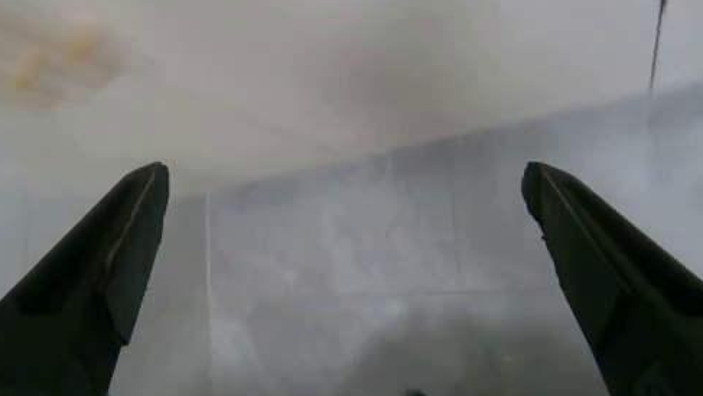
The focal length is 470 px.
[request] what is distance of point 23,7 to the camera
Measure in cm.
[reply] Around 24.3 cm.
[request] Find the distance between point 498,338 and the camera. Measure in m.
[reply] Point 498,338 sits about 0.735 m away.
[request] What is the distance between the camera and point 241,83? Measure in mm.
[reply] Estimated at 360 mm.
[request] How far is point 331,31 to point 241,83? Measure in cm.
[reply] 9.5 cm or so.
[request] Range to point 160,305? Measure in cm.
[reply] 89.6 cm, roughly.
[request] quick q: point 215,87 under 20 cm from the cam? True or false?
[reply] False
